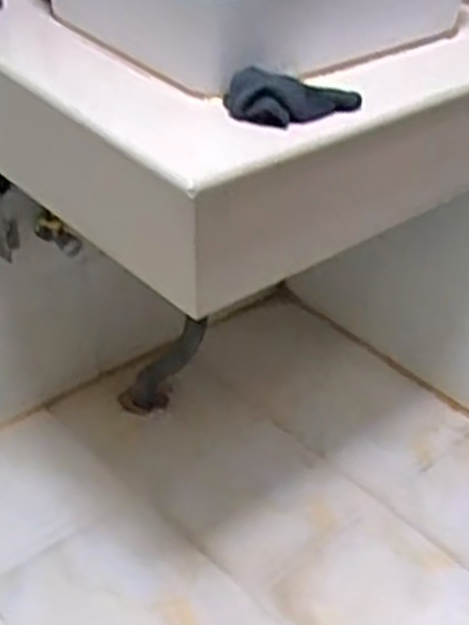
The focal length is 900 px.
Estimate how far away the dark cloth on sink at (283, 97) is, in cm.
98.5
